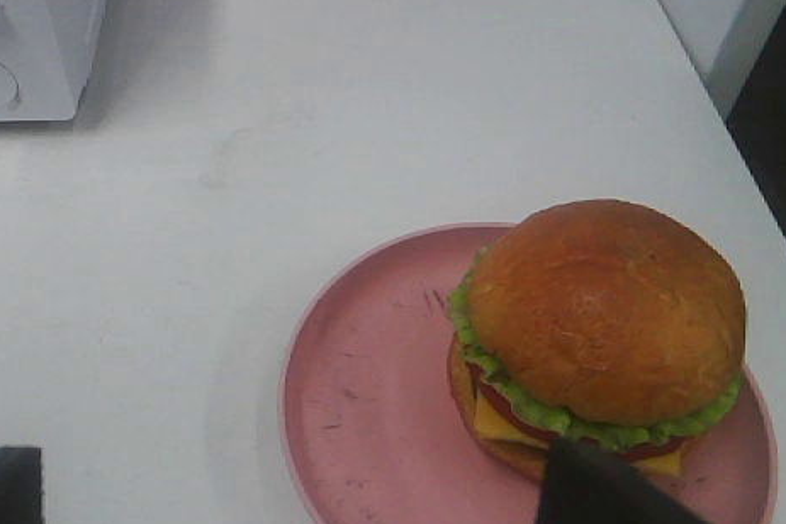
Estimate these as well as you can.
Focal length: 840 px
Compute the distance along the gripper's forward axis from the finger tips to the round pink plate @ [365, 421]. 240 mm
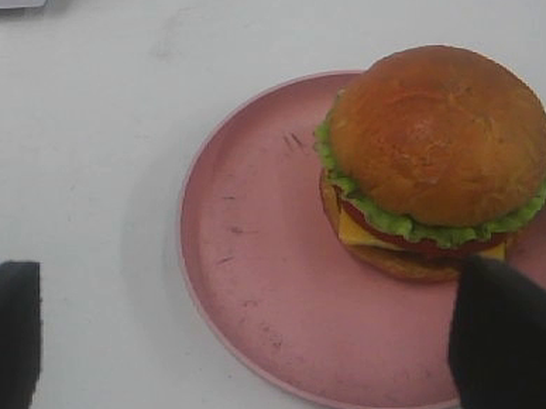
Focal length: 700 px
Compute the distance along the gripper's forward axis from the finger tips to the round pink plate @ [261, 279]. 221 mm
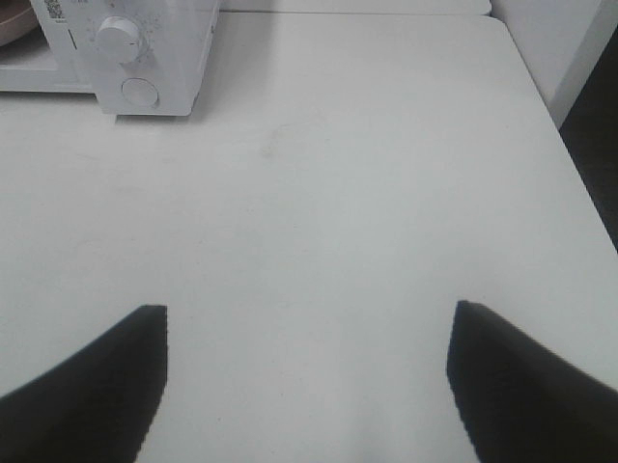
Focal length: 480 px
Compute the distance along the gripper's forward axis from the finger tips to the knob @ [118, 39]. 355 mm
